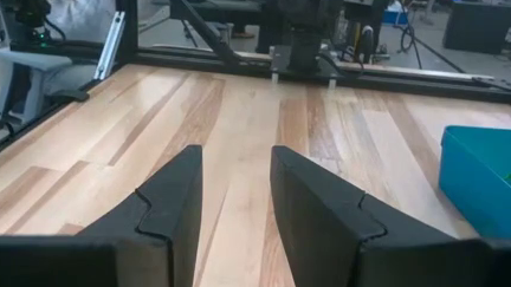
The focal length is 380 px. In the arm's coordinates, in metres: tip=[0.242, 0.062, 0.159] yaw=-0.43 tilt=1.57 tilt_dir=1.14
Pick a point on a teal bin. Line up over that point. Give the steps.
Teal bin: pixel (482, 143)
Where the gripper would land: below the image
Error right in the image: about 0.310 m
Error up in the image: about 0.278 m
Image right, in the arm's axes = (cos(yaw), sin(yaw)) = (cos(-0.43), sin(-0.43)) = (0.909, -0.417)
Image up, in the arm's axes = (-sin(yaw), cos(yaw)) = (0.417, 0.909)
Move = error right * image right + error up * image up = 0.310 * (0.909, -0.417) + 0.278 * (0.417, 0.909) = (0.398, 0.123) m
Goal = tip + move = (0.242, 0.062) + (0.398, 0.123) = (0.640, 0.185) m
Distance to move = sqrt(0.398^2 + 0.123^2) = 0.417 m
Lined up before the move (within 0.02 m)? 0.417 >= 0.02, so no
